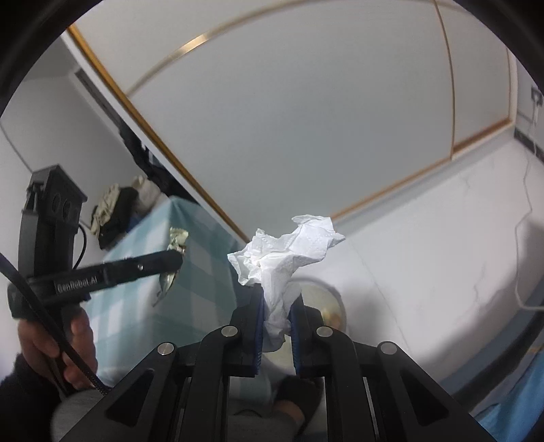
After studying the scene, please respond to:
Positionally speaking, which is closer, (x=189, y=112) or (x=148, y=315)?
(x=148, y=315)

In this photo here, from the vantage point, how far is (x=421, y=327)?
0.42m

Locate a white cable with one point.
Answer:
(516, 246)

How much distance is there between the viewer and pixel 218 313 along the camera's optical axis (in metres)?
0.41

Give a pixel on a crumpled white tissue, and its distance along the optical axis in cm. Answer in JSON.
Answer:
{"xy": [286, 248], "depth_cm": 11.9}

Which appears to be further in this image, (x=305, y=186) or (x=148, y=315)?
(x=305, y=186)

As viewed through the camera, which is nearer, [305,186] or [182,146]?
[182,146]

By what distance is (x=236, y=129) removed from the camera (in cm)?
36.0

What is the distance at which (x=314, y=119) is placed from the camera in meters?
0.38

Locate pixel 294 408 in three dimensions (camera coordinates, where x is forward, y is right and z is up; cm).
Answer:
(35.8, 4.2, -39.6)

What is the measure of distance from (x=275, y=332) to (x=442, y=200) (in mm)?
777

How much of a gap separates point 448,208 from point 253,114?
0.68 metres

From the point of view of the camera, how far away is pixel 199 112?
1.027 ft

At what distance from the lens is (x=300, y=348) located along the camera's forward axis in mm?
72

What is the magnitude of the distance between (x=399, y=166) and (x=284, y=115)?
14.84 inches

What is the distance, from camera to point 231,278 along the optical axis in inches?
21.49

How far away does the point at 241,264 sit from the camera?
12.8 centimetres

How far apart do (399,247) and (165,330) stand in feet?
2.11

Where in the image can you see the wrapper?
[177,238]

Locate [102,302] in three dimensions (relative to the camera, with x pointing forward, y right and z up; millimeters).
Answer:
(383, -447, -172)
